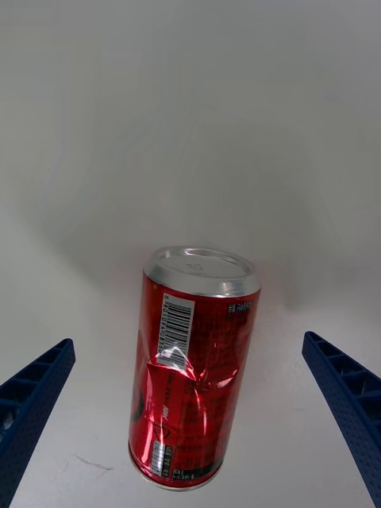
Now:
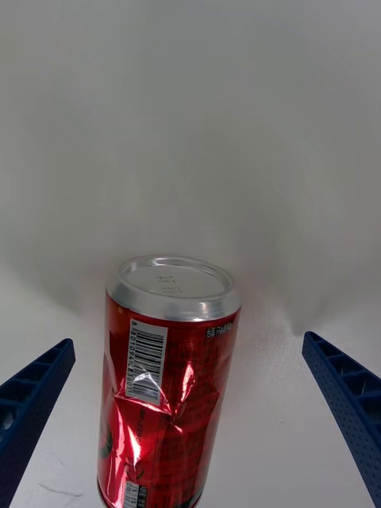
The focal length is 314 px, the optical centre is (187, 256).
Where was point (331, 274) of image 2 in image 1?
[346, 267]
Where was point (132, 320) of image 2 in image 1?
[164, 294]
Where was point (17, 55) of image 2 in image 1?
[76, 77]
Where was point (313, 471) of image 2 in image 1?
[329, 458]
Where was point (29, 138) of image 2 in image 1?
[81, 144]
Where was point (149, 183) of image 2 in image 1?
[182, 183]
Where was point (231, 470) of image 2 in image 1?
[250, 452]
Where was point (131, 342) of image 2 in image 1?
[163, 314]
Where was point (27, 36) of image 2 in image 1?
[84, 61]
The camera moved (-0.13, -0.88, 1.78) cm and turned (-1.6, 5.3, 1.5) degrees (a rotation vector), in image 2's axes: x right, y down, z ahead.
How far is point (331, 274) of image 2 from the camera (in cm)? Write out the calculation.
In image 1: (346, 267)
Lens distortion: small
Corrected for the turn = (346, 267) rotated by (1.6, -5.3, -1.5) degrees = (311, 254)
Disparity in x = 311 - 331 = -20 px
Pixels from centre = 311 - 187 = 124 px
Depth = (focal length * move right - pixels from centre * move ahead) / disparity = (314 * (-0.13) - 124 * 1.78) / (-20) = (-40.82 - 220.72) / (-20) = -261.54 / (-20) = 13.1 cm
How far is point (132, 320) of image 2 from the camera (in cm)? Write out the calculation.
In image 1: (164, 294)
Lens distortion: small
Corrected for the turn = (164, 294) rotated by (1.6, -5.3, -1.5) degrees = (136, 286)
Disparity in y = 286 - 320 = -34 px
Pixels from centre = 286 - 256 = 30 px
Depth = (focal length * move down - pixels from centre * move ahead) / disparity = (314 * (-0.88) - 30 * 1.78) / (-34) = (-276.32 - 53.4) / (-34) = -329.72 / (-34) = 9.7 cm
